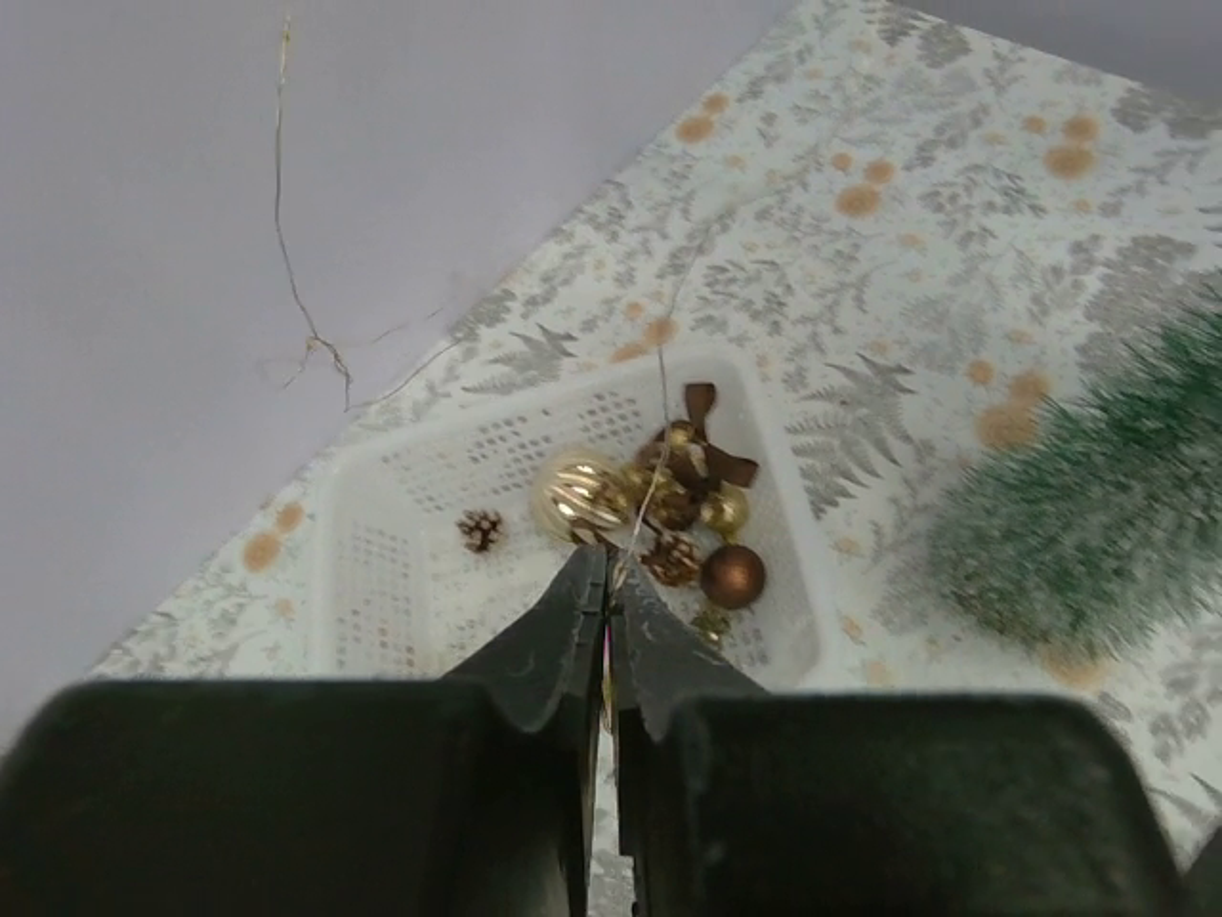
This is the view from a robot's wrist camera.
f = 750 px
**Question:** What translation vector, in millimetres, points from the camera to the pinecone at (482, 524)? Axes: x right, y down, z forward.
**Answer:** (-106, 48, 602)

